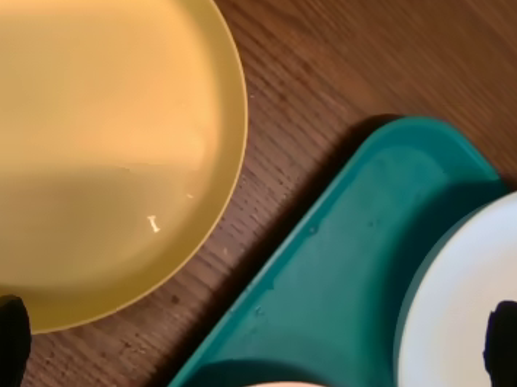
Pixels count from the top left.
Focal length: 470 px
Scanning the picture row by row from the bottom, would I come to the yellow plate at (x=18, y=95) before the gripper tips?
No.
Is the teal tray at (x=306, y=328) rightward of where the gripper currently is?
Yes.
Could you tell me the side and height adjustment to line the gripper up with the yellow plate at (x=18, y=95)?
Left: 10.7 cm, up: 0.4 cm.
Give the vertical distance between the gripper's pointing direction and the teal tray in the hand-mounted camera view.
Down: 11.8 cm.
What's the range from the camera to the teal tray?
24.8 cm.
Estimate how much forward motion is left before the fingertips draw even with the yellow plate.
13.0 cm.
